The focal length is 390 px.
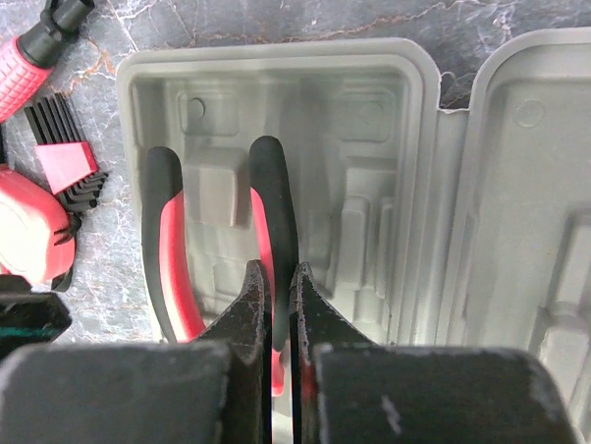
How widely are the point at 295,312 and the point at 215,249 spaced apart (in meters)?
0.096

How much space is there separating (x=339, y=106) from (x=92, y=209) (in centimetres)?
15.7

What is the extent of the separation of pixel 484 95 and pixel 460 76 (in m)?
0.012

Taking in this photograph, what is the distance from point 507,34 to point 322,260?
9.8cm

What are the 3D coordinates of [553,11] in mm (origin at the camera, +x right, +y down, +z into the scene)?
(75, -62, 114)

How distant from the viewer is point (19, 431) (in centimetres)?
3.0

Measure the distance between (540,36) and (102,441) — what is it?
141 mm

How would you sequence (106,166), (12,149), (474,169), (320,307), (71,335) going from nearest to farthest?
(320,307) → (474,169) → (106,166) → (12,149) → (71,335)

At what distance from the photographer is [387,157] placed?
13.5 cm

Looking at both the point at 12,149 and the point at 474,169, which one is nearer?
the point at 474,169

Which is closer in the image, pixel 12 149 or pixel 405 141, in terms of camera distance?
pixel 405 141

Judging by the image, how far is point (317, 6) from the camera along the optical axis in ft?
0.452

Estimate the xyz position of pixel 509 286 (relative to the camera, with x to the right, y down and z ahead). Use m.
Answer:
(0.079, 0.024, 0.142)

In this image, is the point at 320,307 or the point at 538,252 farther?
the point at 538,252

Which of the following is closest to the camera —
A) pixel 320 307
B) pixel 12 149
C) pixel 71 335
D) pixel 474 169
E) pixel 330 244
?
pixel 320 307

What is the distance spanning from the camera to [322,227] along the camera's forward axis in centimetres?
15.3

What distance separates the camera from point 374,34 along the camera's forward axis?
0.134 metres

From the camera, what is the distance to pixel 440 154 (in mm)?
125

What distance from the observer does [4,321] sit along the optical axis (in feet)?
0.343

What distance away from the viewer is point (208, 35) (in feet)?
0.515

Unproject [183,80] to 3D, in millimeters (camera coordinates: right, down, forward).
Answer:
(-47, -59, 158)

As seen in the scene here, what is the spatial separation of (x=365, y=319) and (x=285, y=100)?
91mm

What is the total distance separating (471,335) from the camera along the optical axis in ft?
0.503
